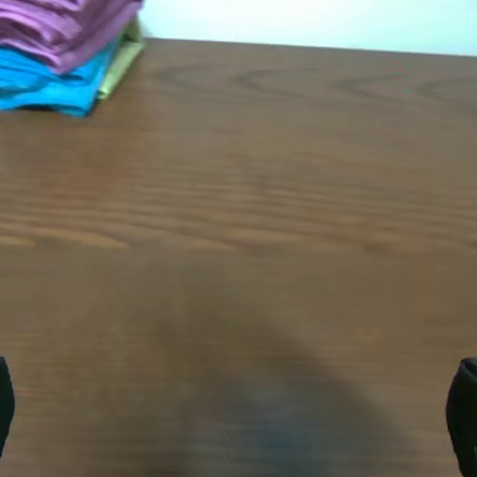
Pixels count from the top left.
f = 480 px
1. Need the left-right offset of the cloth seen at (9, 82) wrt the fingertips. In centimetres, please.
Close to 19.1 centimetres left.
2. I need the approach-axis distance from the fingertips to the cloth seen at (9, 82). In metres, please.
Close to 0.353 metres.
